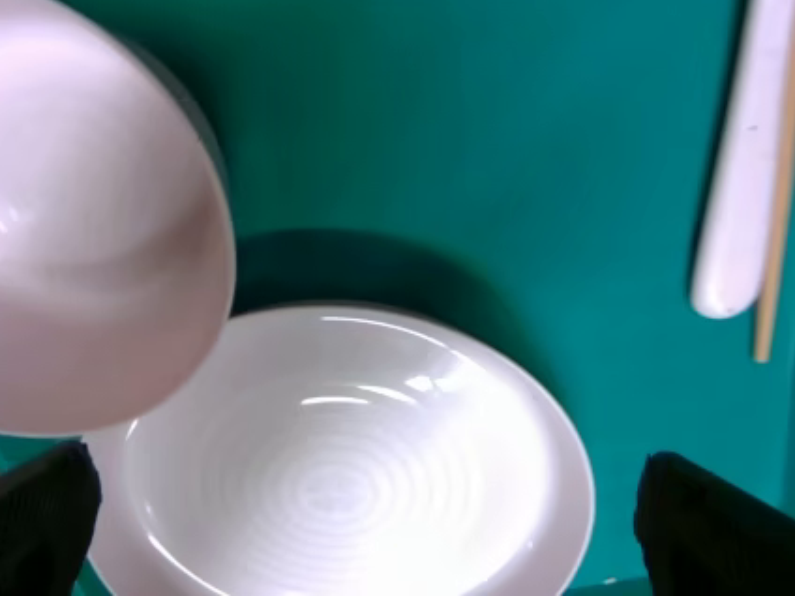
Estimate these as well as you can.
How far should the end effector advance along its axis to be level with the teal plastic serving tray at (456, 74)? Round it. About 0.11 m
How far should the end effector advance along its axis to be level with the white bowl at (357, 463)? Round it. About 0.10 m
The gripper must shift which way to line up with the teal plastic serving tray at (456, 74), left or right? Right
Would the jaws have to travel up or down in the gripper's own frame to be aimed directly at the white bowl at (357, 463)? Down
